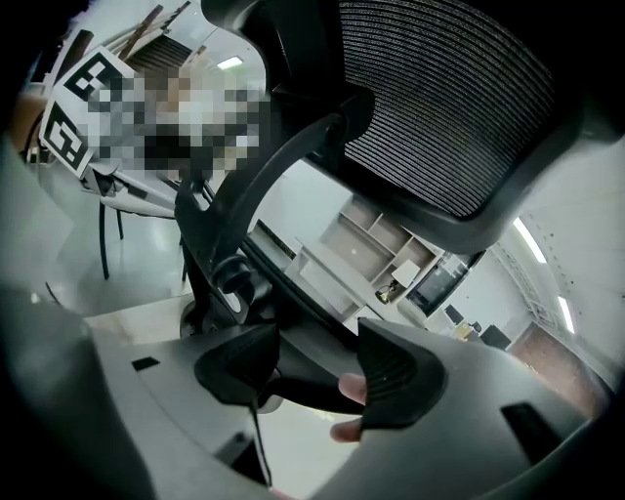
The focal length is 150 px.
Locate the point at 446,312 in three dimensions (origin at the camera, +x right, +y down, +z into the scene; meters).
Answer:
(3.404, 1.642, 2.878)

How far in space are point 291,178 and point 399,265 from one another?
1421 mm

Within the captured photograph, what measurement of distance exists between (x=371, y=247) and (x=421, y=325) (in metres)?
3.604

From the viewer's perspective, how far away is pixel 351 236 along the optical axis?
135.9 cm

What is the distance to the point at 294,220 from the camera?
1.593m

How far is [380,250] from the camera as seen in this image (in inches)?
48.39

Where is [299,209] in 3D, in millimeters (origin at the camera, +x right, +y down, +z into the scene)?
(-166, -432, 1558)

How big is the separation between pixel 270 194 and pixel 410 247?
1479 millimetres

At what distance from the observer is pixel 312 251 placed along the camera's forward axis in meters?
1.088

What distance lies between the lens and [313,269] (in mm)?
1431

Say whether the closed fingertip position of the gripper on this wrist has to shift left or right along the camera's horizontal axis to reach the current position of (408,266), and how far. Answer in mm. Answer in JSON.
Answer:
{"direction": "right", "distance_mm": 712}

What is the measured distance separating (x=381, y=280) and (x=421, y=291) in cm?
336.4

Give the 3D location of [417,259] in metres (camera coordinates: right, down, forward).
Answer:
(0.860, 0.083, 1.092)

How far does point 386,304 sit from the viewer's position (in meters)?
1.069

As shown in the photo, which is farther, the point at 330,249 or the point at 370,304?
the point at 330,249

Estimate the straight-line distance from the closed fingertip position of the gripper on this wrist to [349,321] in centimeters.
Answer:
106.4

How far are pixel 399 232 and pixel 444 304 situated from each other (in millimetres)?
3580

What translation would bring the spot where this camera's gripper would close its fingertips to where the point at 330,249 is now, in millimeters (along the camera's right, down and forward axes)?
(160, -52, 1305)

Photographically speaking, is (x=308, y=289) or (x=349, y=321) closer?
(x=349, y=321)

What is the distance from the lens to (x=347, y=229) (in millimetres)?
1358

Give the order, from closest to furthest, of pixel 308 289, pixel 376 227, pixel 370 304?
1. pixel 370 304
2. pixel 376 227
3. pixel 308 289

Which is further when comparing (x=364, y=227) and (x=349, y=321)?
(x=364, y=227)

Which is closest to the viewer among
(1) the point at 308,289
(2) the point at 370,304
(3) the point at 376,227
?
(2) the point at 370,304

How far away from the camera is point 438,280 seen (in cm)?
321.0

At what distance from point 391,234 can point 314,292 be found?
89.6cm

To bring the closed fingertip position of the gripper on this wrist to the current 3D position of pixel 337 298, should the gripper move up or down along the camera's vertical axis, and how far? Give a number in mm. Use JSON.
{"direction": "down", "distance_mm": 419}

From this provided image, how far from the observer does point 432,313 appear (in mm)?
3146
